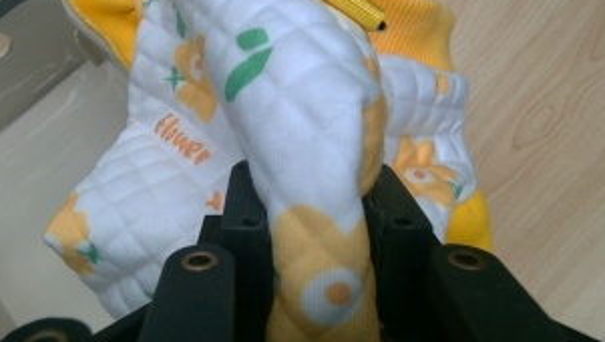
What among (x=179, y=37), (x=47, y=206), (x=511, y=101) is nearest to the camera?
(x=179, y=37)

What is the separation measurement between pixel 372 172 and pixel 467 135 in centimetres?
26.5

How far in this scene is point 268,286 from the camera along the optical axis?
8.1 centimetres

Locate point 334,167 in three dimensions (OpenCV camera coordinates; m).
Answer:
(0.006, -0.001, 0.079)

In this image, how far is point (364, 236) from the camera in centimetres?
8.1

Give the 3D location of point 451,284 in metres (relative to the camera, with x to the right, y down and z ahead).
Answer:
(0.023, 0.017, 0.069)

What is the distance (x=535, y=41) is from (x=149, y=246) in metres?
0.354

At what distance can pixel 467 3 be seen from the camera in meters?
0.362

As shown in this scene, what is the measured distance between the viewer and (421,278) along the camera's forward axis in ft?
0.272

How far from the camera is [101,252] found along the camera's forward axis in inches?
3.98

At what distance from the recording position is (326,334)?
0.255ft

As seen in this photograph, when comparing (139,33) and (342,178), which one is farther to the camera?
(139,33)

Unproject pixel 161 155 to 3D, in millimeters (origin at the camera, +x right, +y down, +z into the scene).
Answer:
(-40, -4, 121)

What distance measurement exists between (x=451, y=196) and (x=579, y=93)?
0.897 ft

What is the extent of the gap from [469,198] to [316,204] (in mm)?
80

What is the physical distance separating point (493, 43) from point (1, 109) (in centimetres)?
38.4

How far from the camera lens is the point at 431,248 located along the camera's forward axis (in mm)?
81

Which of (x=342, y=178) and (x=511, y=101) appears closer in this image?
(x=342, y=178)

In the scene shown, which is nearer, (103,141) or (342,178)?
(342,178)

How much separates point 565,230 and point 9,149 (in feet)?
1.354

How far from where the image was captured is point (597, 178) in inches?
12.80

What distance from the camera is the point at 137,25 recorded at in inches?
6.44

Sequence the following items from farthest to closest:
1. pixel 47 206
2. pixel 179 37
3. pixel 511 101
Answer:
pixel 511 101 > pixel 47 206 > pixel 179 37
